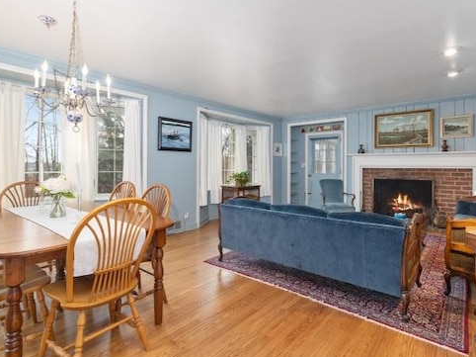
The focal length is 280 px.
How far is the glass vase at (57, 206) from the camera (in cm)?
215.2
